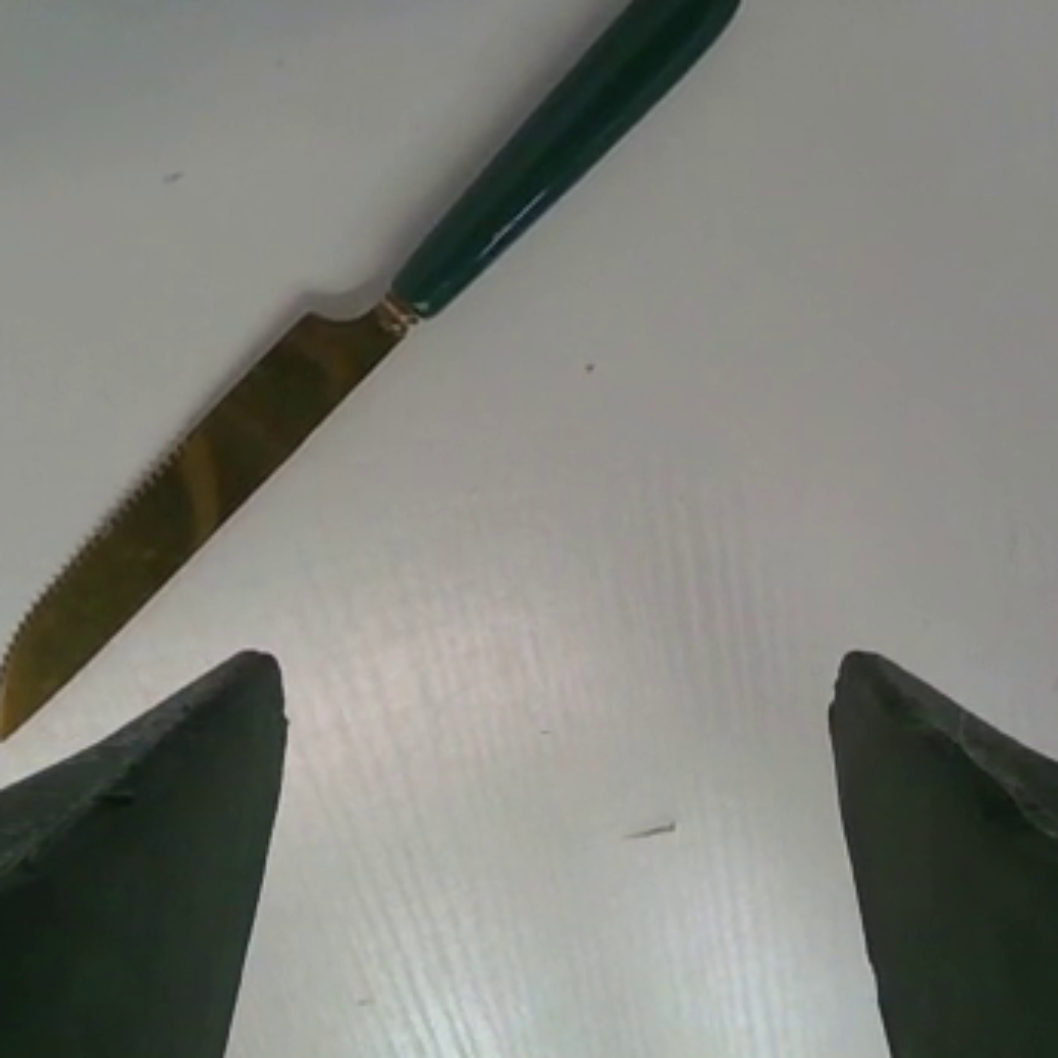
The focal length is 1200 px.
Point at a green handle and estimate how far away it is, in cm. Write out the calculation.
Location: (677, 16)
Endpoints: (539, 107), (597, 160)
Size in the image = sqrt((597 - 539)^2 + (160 - 107)^2) = 79 px
Actual size: about 1.4 cm
Depth = focal length * actual size / size in the image = 1200 * 1.4 / 79 = 21.3 cm
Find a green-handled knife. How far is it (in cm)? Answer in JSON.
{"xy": [285, 399], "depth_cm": 22.0}
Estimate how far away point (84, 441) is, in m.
0.215
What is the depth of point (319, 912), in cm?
26.7
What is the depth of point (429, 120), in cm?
20.9
